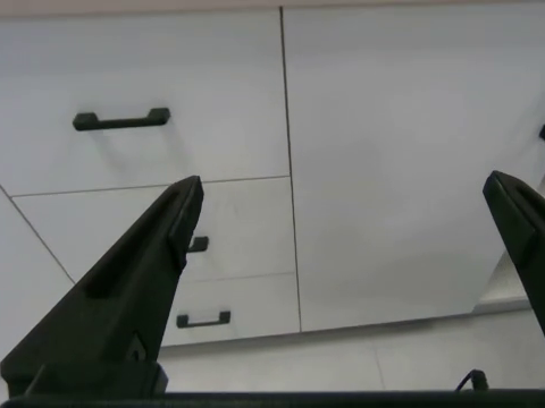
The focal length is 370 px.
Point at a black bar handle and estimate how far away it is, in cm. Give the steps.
Position in the image: (85, 122)
Endpoints: (73, 122), (169, 116)
Apparent span = √((169 - 73)² + (122 - 116)²) = 96 px
True span ≈ 10.3 cm
Distance = focal length · true span / apparent span = 370 · 10.3 / 96 = 39.7 cm
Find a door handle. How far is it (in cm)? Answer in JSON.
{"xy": [183, 323], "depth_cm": 70.5}
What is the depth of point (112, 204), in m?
0.51
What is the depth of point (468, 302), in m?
0.81
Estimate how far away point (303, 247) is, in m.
0.62
